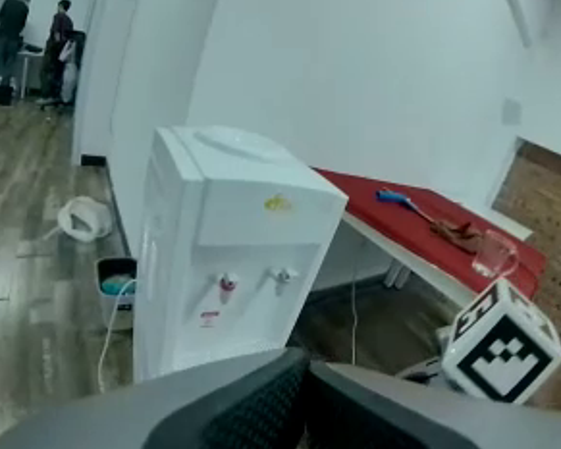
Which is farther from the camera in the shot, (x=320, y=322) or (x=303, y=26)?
(x=320, y=322)

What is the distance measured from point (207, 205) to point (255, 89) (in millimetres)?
552

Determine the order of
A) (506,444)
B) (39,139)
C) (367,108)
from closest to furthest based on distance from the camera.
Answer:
(506,444), (367,108), (39,139)

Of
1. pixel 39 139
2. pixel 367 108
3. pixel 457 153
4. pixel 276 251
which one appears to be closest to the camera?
pixel 276 251

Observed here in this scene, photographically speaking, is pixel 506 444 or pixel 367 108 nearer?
pixel 506 444

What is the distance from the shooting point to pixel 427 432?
2.11 inches

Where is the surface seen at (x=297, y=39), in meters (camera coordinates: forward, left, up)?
(0.775, -0.044, 0.546)

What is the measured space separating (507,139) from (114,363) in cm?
300.3

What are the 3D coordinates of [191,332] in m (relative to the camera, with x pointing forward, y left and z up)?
(0.521, 0.168, -0.202)

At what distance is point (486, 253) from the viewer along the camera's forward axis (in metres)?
0.617

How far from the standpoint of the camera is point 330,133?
1.033 m

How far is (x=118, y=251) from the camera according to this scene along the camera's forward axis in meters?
1.444

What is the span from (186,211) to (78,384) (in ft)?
2.860

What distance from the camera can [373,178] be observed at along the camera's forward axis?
1.310 meters

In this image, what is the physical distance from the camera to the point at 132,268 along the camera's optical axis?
113.0 cm

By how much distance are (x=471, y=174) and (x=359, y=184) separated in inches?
60.73

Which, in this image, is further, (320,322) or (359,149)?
(320,322)

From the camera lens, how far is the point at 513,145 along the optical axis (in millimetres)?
2042

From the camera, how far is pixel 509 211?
211.9cm

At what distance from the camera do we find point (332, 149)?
1078 mm

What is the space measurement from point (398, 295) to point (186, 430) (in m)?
2.069

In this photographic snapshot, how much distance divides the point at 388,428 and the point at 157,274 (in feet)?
1.525

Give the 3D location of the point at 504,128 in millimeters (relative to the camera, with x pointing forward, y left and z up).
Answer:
(1953, -1831, 811)
